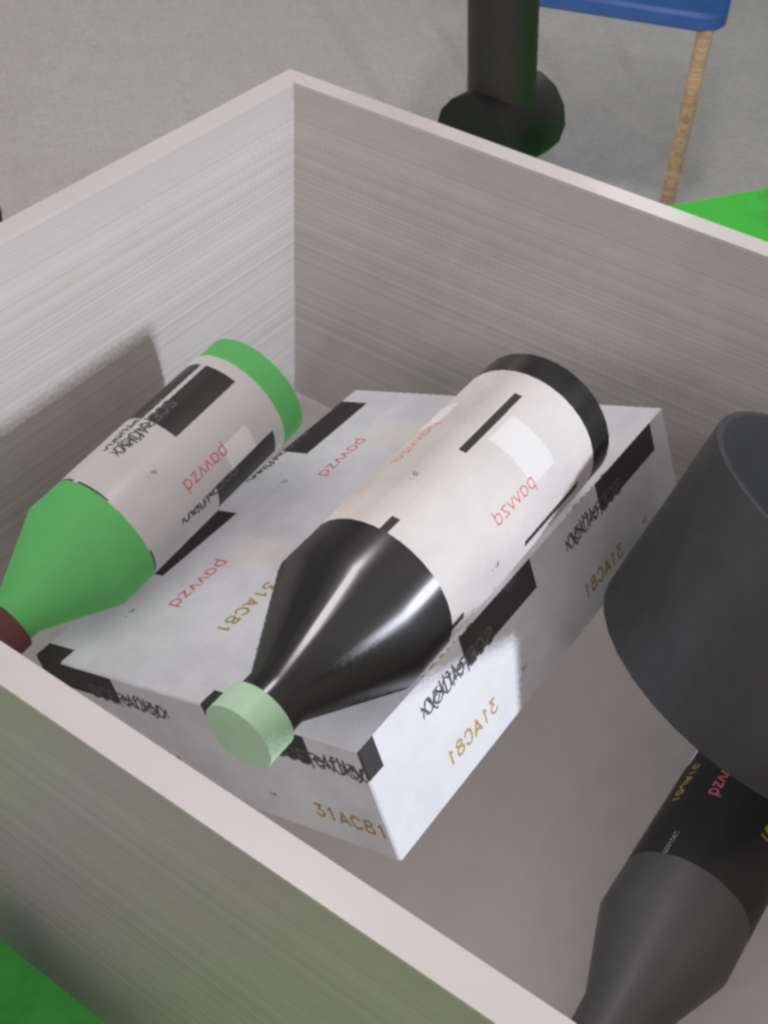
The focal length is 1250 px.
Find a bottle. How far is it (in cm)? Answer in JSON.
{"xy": [415, 552], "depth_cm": 46.9}
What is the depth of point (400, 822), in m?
0.498
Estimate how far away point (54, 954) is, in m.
0.518
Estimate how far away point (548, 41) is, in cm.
305.4
